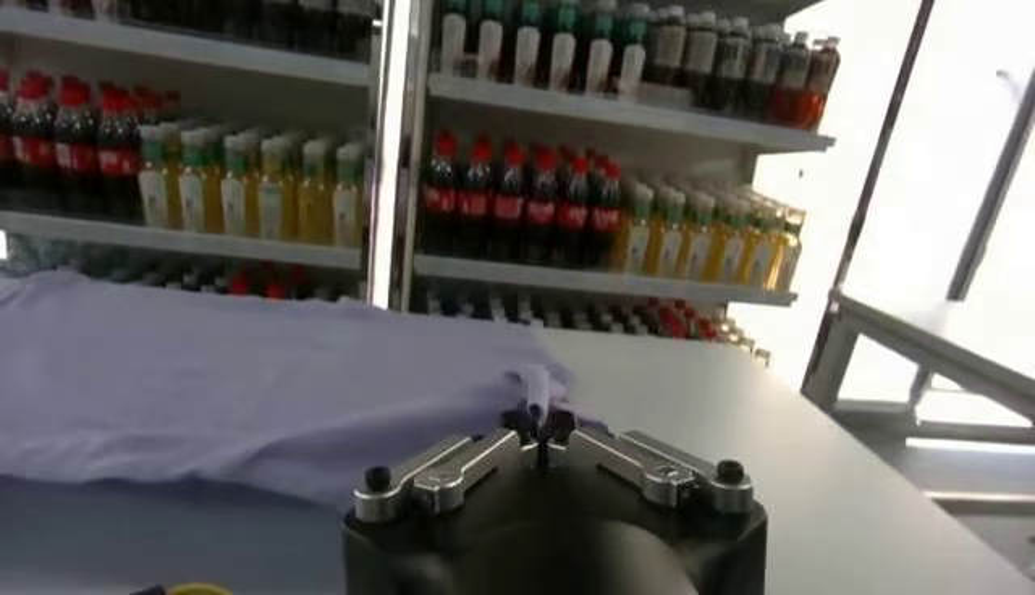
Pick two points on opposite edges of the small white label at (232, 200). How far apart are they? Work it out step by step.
Physical size ≈ 10.9 cm
Opposite edges: (232, 180), (232, 235)
Size in pixels = 235 - 180 = 55 px
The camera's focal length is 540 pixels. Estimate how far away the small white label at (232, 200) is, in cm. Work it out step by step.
Depth = focal length × physical size / size in pixels = 540 × 10.9 / 55 = 107.0 cm
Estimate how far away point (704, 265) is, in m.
1.216
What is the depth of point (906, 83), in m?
1.043
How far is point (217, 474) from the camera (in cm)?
31.6
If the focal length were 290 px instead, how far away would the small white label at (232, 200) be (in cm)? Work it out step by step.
Depth = focal length × physical size / size in pixels = 290 × 10.9 / 55 = 57.5 cm
